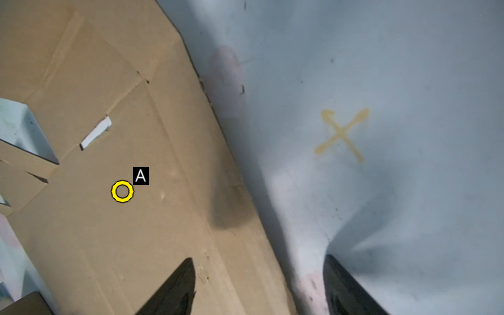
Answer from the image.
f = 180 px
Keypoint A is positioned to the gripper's left.
